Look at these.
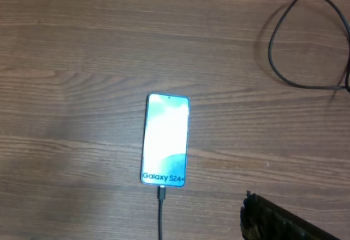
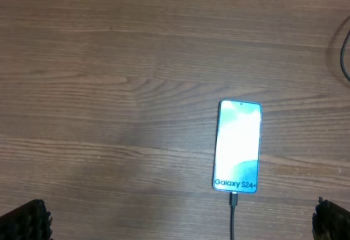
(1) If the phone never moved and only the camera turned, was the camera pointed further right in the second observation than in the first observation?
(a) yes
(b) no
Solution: b
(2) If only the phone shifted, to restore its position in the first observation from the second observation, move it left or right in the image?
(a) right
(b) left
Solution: b
